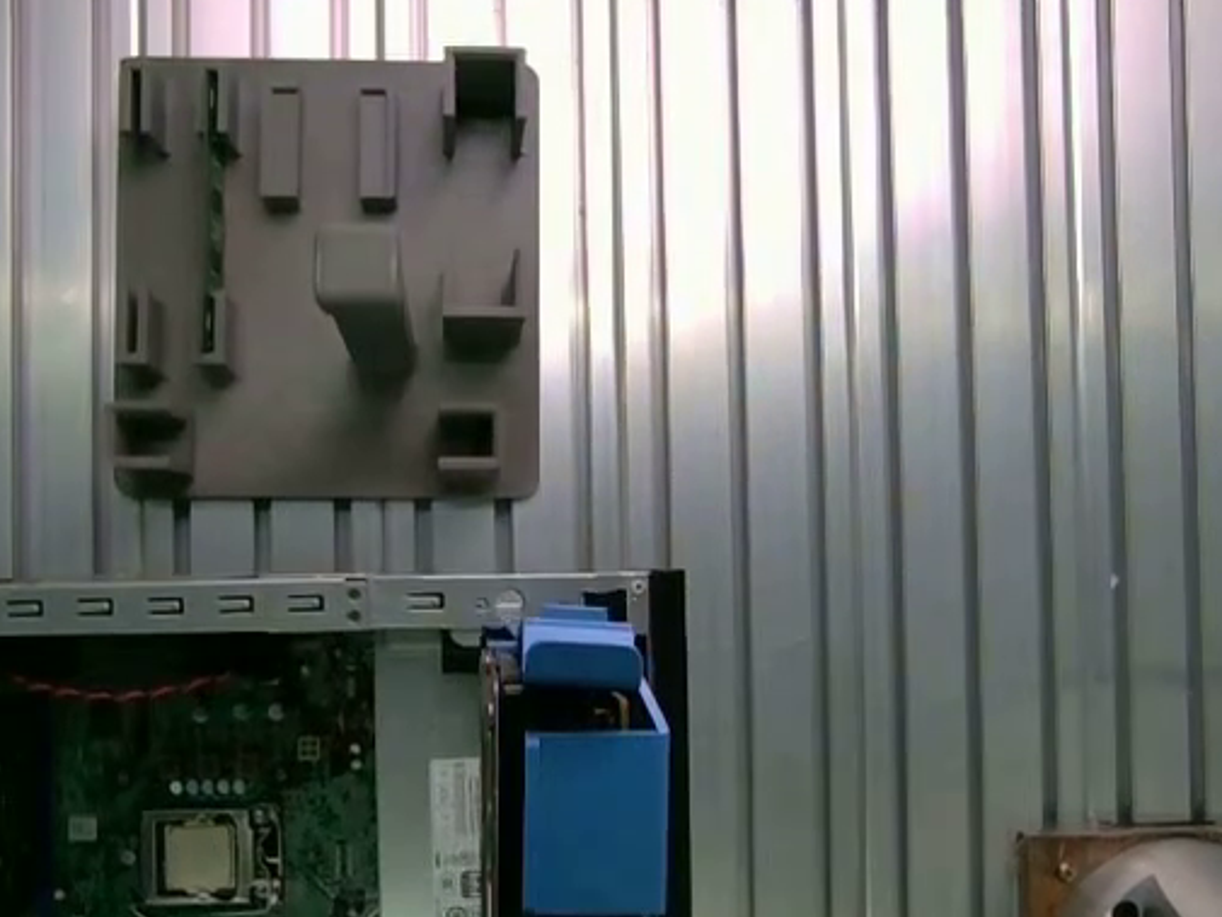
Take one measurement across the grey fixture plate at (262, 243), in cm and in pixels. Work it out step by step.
True size: about 21.5 cm
Edge pixels: (323, 61), (323, 497)
Size in pixels = 497 - 61 = 436 px
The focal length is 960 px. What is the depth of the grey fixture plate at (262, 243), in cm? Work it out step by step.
Distance from the camera = focal length * true size / size in pixels = 960 * 21.5 / 436 = 47.3 cm
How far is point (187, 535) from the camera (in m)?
0.470
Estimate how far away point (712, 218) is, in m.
0.485
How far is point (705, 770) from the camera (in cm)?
47.9
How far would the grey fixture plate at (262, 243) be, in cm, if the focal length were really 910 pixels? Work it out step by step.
Distance from the camera = focal length * true size / size in pixels = 910 * 21.5 / 436 = 44.9 cm
